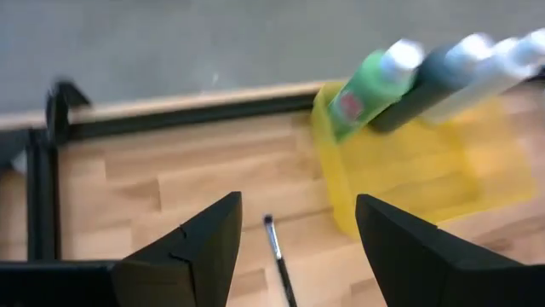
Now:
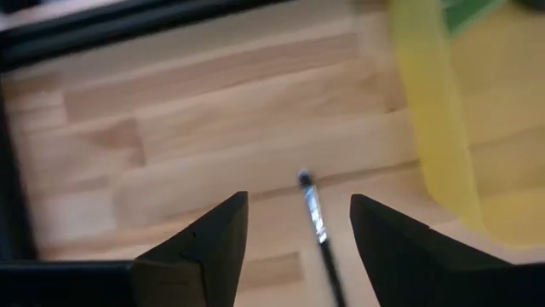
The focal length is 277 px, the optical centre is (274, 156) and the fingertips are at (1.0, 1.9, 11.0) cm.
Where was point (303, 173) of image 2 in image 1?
[266, 215]
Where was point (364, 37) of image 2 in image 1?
[298, 139]
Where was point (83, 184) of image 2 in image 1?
[110, 224]
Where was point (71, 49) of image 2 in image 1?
[112, 134]
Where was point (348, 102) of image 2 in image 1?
[291, 173]
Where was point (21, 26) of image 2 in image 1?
[82, 120]
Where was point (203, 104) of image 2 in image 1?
[204, 171]
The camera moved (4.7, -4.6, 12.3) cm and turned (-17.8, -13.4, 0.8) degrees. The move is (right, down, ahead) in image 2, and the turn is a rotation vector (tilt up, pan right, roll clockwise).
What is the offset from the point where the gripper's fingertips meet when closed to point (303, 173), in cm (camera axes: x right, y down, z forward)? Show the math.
Same point in image 1: (266, 215)
Lens distortion: small
With the camera's turn undone = (266, 215) rotated by (17.8, 13.4, -0.8) degrees = (332, 128)
Shift in y = 128 - 173 = -45 px
Pixels from centre = 128 - 156 = -28 px
Depth = (focal length * move down - pixels from centre * move ahead) / shift = (277 * (-4.6) - (-28) * 12.3) / (-45) = (-1274.2 - (-344.4)) / (-45) = -929.8 / (-45) = 20.7 cm
Right of the camera = (x - centre x) * depth / focal length = (303 - 274) * 20.7 / 277 = 2.2 cm
Down from the camera = (y - centre y) * depth / focal length = (173 - 156) * 20.7 / 277 = 1.3 cm
Offset = (right, down, depth) - fingertips = (2.2, 1.3, 20.7) - (1.0, 1.9, 11.0) = (1.2, -0.6, 9.7) cm
Is that point where the fingertips would close? no
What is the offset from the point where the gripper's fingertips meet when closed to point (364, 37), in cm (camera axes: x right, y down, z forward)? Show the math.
Same point in image 1: (298, 139)
Lens distortion: small
With the camera's turn undone = (298, 139) rotated by (17.8, 13.4, -0.8) degrees = (370, 43)
Shift in x = 370 - 364 = 6 px, too small to triangulate
Depth ~ 19.9 cm
Right of the camera = (x - centre x) * depth / focal length = (364 - 274) * 19.9 / 277 = 6.5 cm
Down from the camera = (y - centre y) * depth / focal length = (37 - 156) * 19.9 / 277 = -8.5 cm
Offset = (right, down, depth) - fingertips = (6.5, -8.5, 19.9) - (1.0, 1.9, 11.0) = (5.5, -10.4, 8.9) cm
Is that point where the fingertips would close? no
